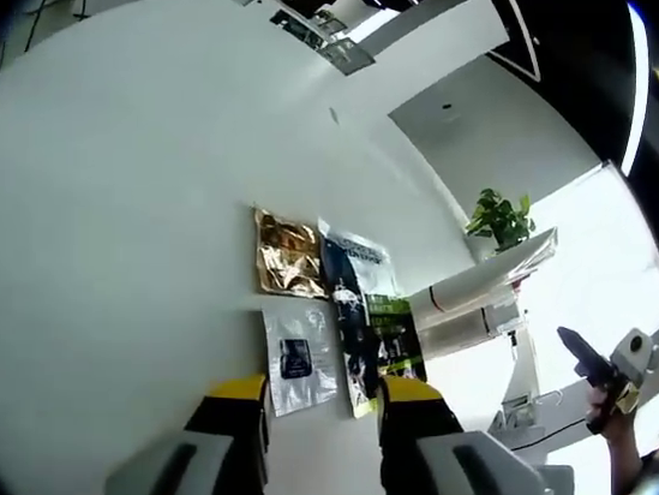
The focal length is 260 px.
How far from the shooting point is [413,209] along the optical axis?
487 millimetres

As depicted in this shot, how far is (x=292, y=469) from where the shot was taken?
0.323 ft

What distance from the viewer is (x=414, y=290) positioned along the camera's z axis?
1.012 ft

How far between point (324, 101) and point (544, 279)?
2.53 m

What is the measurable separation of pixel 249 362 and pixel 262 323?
0.03m

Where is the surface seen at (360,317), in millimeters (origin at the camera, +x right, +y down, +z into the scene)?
(25, 56, 197)

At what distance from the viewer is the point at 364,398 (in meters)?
0.16

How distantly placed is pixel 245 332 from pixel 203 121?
0.17 metres

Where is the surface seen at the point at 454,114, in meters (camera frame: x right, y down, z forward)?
(1.665, -1.806, 2.774)

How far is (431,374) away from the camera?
0.822ft

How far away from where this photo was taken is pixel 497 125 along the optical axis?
233.5 cm

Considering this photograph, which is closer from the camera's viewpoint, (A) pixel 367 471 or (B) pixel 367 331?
(A) pixel 367 471

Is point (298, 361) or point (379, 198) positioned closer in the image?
point (298, 361)

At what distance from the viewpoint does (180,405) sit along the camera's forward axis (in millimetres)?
82

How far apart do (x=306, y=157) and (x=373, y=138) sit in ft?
1.11

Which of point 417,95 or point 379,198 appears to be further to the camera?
point 417,95

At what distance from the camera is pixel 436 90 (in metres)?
3.02

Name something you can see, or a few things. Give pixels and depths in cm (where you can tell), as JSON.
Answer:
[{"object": "clear sachet", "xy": [295, 359]}, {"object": "dark blue sachet", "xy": [358, 288], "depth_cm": 21.1}, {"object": "gold foil sachet", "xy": [288, 255], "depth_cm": 17.3}, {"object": "white table", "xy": [95, 215]}, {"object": "potted plant", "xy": [502, 218], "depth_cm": 87.2}, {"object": "green-and-black sachet", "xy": [391, 335], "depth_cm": 21.6}]
